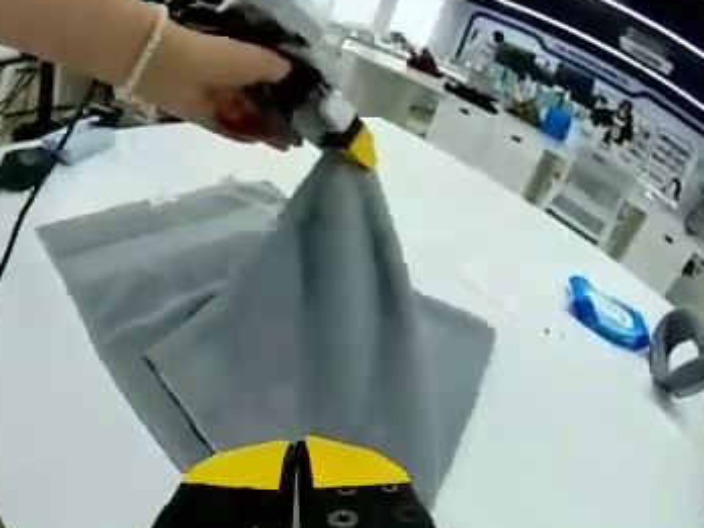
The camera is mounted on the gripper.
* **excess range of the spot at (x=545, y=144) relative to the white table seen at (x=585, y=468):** 222cm.
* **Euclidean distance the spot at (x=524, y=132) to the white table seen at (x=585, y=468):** 269cm.
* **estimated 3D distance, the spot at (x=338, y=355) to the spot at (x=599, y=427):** 34cm.
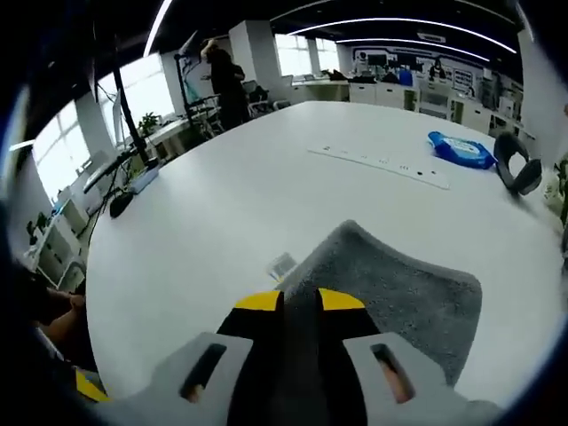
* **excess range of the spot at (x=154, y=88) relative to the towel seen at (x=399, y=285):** 245cm.
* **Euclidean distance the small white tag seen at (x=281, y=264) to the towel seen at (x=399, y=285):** 12cm.
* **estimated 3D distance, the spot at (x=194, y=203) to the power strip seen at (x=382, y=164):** 35cm.
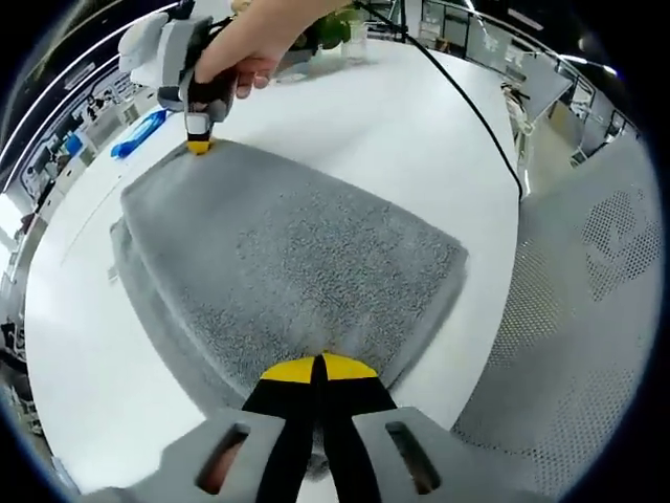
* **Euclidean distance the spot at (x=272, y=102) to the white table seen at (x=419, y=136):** 25cm.
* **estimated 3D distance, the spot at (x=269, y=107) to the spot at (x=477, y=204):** 33cm.
